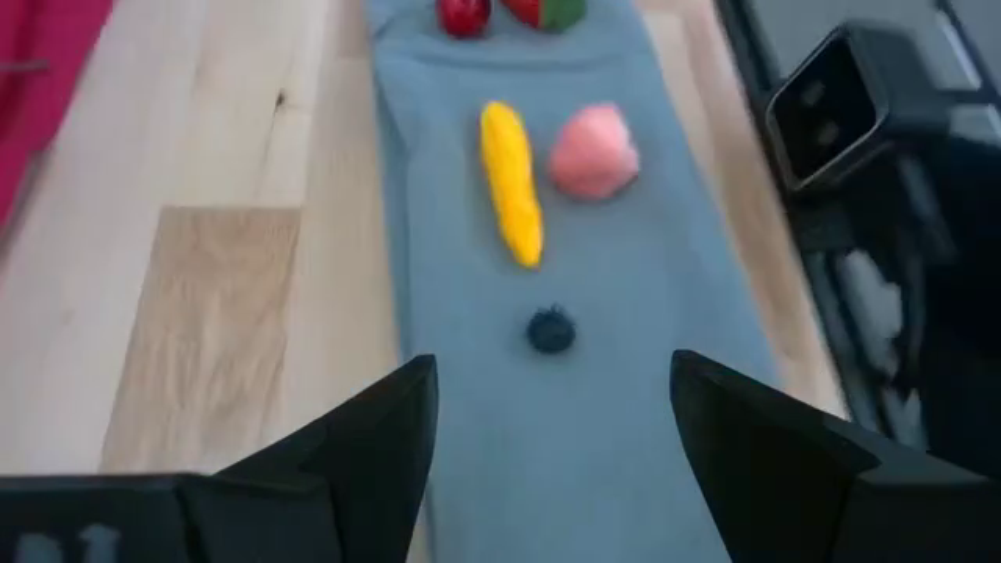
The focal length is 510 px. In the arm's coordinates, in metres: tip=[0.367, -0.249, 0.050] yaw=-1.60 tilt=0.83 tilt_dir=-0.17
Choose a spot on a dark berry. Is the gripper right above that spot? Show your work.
Dark berry: at (549, 330)
Spot straight below the gripper: (516, 420)
Error right in the picture ≈ 0.010 m
Error up in the picture ≈ 0.027 m
Picture right, in the arm's axes = (cos(yaw), sin(yaw)) = (cos(-1.60), sin(-1.60)) = (-0.029, -1.000)
Picture up, in the arm's axes = (-sin(yaw), cos(yaw)) = (1.000, -0.029)
Move = error right · picture right + error up · picture up = 0.010 · (-0.029, -1.000) + 0.027 · (1.000, -0.029) = (0.027, -0.011) m
Goal = tip + move = (0.367, -0.249) + (0.027, -0.011) = (0.394, -0.260) m
Distance to move = √(0.027² + (-0.011)²) = 0.029 m
Lined up (within 0.02 m)? 0.029 ≥ 0.02, so no
